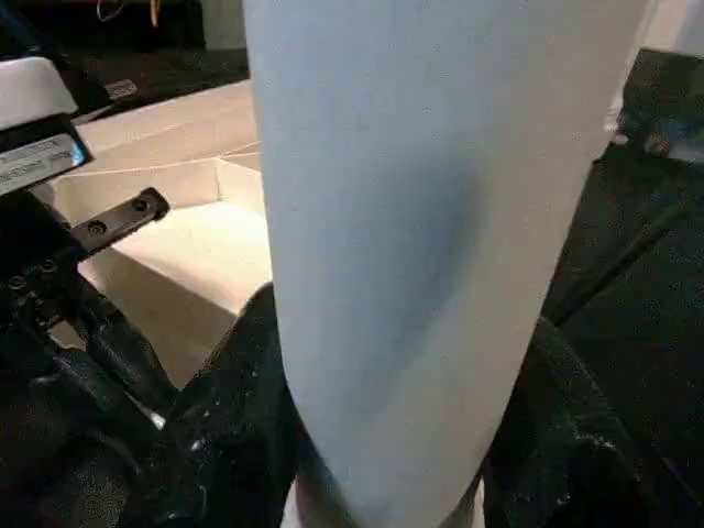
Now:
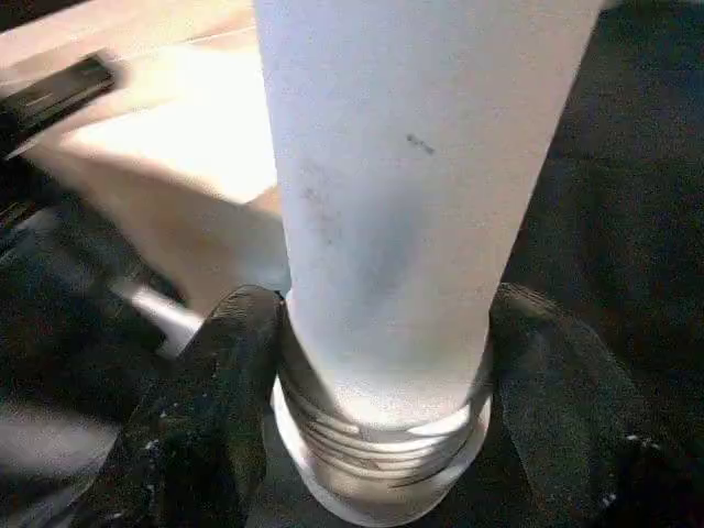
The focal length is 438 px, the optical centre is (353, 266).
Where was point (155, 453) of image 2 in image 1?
on the gripper
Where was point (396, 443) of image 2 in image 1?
out of view
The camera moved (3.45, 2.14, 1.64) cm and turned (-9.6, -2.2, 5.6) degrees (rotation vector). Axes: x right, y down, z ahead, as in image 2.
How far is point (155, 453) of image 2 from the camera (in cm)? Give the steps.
In image 1: it moves with the camera, so can't triangulate
Estimated depth ≈ 5.8 cm
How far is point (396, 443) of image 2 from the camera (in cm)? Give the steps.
In image 1: out of view, so can't triangulate
Estimated depth ≈ 8.7 cm
